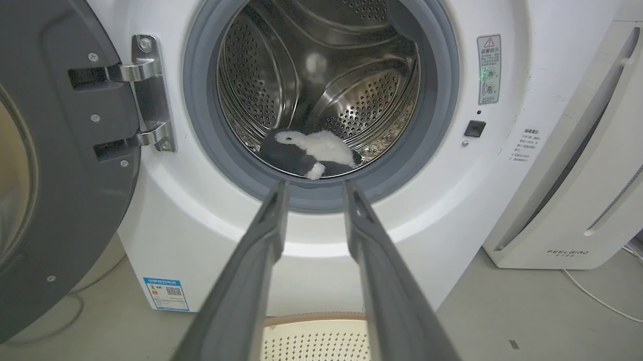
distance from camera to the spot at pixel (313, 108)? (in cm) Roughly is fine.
~71 centimetres
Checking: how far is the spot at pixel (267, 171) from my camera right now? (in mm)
~441 millimetres
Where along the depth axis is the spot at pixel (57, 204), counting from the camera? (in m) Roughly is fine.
~0.24 metres
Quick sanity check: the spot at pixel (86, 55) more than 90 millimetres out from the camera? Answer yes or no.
yes
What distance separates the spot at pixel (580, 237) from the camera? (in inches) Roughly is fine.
~27 inches
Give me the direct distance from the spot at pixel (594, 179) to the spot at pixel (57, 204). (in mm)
~964 millimetres
